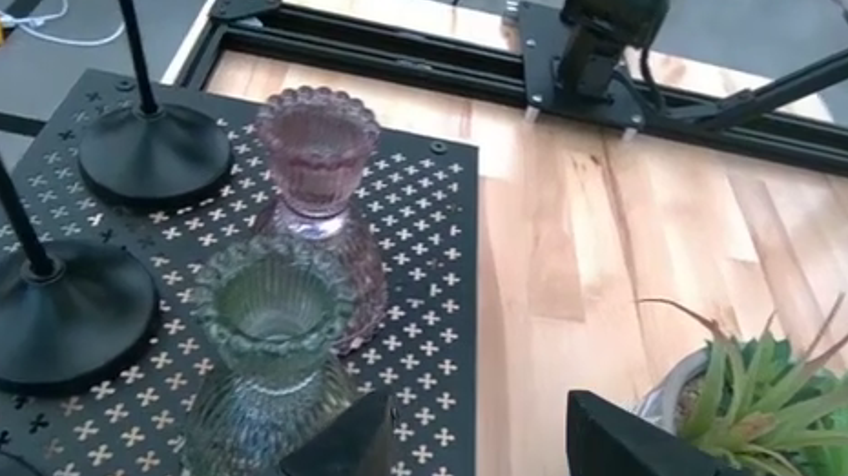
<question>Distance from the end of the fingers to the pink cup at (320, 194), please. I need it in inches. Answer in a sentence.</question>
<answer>From the fingertips, the distance to the pink cup at (320, 194) comes to 4.4 in.</answer>
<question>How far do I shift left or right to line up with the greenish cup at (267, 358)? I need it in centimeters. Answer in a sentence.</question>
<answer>Seen from the wrist camera, the greenish cup at (267, 358) is offset from the fingertips by 4.9 cm left.</answer>
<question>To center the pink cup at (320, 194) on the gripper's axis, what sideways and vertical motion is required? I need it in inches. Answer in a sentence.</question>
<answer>To center the pink cup at (320, 194) on the tool axis, the gripper moves 1.8 in left and 1.1 in up.</answer>
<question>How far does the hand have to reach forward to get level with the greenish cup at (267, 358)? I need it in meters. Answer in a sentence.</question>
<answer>Ignoring sideways offset, the greenish cup at (267, 358) is ahead of the fingertips along the approach axis by 0.033 m.</answer>
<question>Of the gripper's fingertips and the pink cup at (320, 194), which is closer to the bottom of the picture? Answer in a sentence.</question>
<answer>The gripper's fingertips are nearer the bottom of the picture than the pink cup at (320, 194).</answer>
